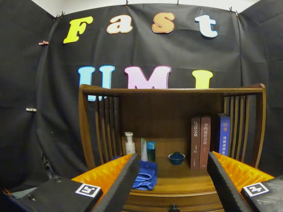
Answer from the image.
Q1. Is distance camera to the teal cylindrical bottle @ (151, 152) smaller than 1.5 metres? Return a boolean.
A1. True

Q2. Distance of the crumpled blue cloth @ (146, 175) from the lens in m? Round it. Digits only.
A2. 0.45

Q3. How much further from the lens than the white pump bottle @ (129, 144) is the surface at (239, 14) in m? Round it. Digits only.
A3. 0.28

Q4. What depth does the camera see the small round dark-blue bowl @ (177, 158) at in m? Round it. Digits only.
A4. 0.60

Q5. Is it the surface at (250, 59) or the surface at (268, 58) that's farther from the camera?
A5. surface at (250, 59)

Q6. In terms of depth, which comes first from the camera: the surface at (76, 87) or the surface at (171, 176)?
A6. surface at (171, 176)

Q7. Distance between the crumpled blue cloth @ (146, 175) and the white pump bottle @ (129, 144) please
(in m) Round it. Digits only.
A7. 0.20

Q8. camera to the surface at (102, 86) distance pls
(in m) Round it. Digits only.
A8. 1.07

